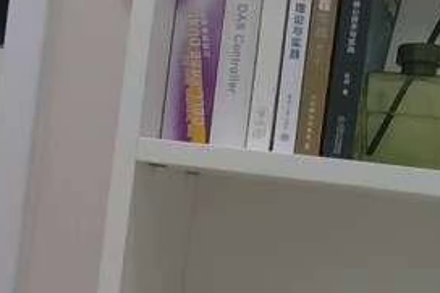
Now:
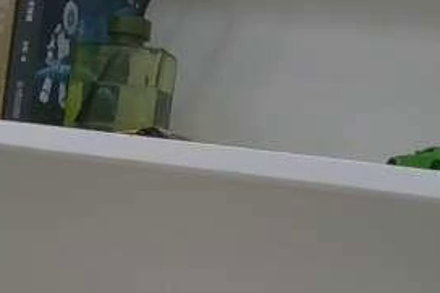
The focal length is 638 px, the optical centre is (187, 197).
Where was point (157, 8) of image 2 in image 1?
[403, 31]
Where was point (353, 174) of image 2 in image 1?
out of view
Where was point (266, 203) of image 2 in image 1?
out of view
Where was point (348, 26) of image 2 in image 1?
out of view
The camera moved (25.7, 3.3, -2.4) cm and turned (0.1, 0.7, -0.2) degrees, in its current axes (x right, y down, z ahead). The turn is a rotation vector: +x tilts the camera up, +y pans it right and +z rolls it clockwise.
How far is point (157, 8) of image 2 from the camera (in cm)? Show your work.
Same point in image 1: (403, 31)
Lens distortion: small
With the camera's turn undone = (403, 31) rotated by (-0.1, -0.7, 0.2) degrees = (395, 34)
Disparity in x = 395 - 157 = 238 px
Pixels from centre = 395 - 187 = 208 px
Depth = (focal length × move right - pixels from centre × move ahead) / disparity = (638 × 25.7 - 208 × (-2.4)) / 238 = (16396.6 - (-499.2)) / 238 = 16895.8 / 238 = 71.0 cm
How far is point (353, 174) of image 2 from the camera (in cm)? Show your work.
Same point in image 1: out of view, so can't triangulate
Depth ≈ 43.1 cm
